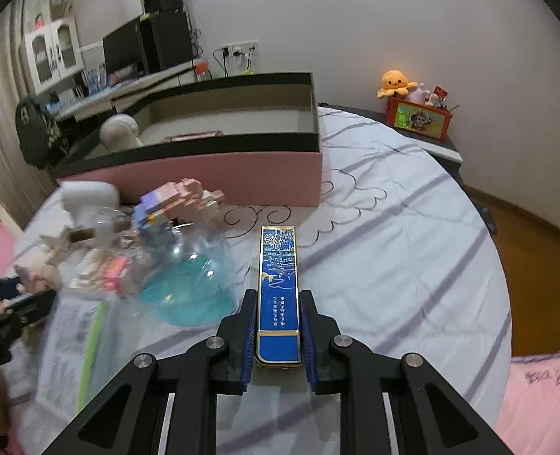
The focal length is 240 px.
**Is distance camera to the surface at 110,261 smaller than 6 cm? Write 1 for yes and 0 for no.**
0

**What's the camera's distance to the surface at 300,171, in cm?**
15.9 cm

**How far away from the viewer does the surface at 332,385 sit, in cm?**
6.0 cm

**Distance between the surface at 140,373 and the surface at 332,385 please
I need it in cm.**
5.9 cm

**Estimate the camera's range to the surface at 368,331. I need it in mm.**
111 mm

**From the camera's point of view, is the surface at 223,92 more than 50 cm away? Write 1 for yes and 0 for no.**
0

